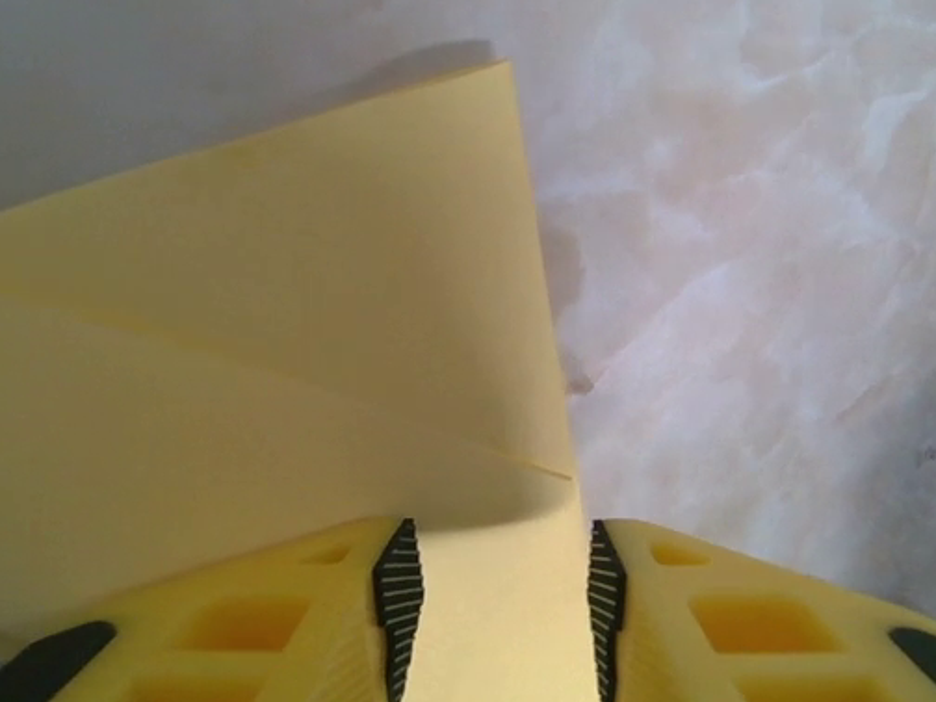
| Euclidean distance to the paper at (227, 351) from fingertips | 4.4cm |
